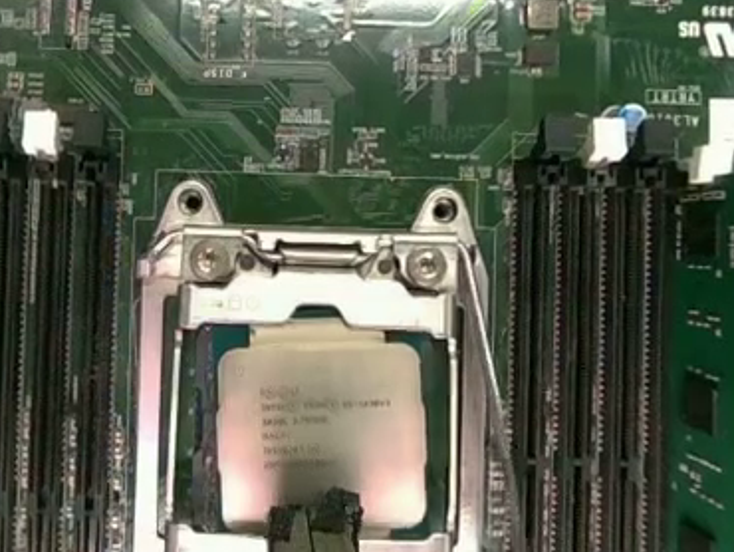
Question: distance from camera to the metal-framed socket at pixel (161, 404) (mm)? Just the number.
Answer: 169

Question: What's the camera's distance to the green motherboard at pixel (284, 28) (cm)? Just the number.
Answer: 17.1

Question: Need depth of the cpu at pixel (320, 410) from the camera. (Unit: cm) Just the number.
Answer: 16.3

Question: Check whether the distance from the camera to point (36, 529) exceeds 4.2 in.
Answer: yes

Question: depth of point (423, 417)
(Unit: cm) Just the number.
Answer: 16.7

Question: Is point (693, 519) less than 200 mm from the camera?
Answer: yes

